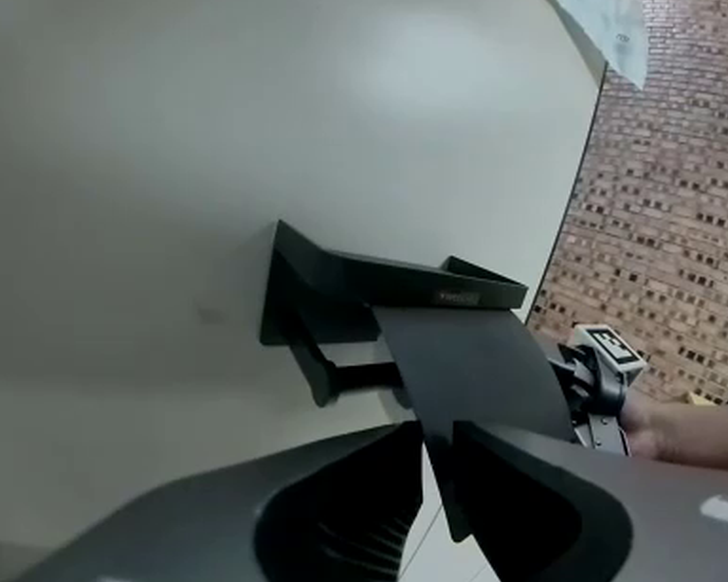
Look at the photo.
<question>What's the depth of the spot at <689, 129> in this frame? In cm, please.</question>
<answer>98.7 cm</answer>
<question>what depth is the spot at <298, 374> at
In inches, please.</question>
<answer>9.7 in</answer>
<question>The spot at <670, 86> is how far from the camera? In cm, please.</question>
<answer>106.6 cm</answer>
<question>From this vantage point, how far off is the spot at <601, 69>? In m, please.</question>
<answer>0.301 m</answer>
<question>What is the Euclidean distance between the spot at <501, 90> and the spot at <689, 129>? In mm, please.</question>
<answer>2337 mm</answer>
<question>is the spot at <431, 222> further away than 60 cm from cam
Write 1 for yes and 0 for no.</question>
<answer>0</answer>
